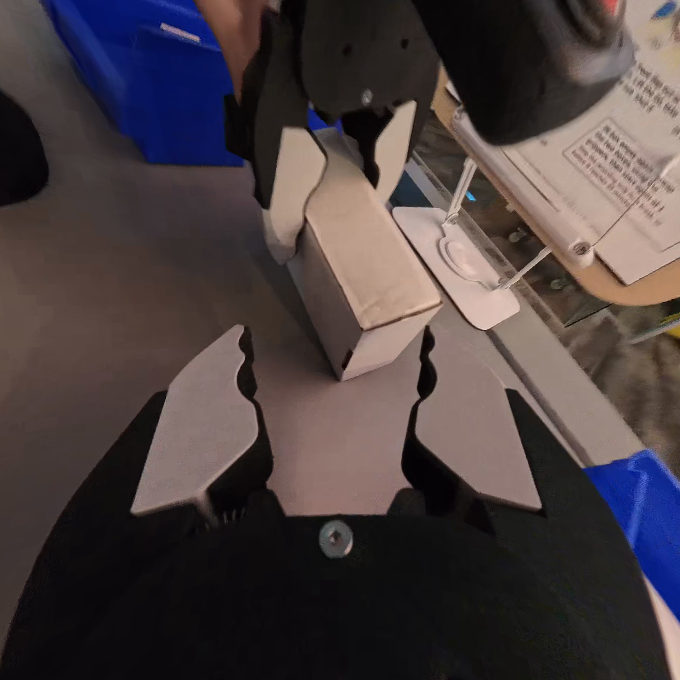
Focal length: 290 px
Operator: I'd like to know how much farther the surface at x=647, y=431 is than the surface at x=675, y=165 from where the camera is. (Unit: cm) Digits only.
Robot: 185.0
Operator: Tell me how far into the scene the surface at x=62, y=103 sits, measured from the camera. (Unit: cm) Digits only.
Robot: 25.2
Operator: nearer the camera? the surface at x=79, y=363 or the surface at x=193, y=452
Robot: surface at x=193, y=452
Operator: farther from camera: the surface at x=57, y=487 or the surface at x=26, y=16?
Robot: surface at x=26, y=16
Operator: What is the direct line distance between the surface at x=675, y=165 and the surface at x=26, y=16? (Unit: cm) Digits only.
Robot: 61.7
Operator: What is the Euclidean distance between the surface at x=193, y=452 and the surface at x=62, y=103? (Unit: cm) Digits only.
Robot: 36.4
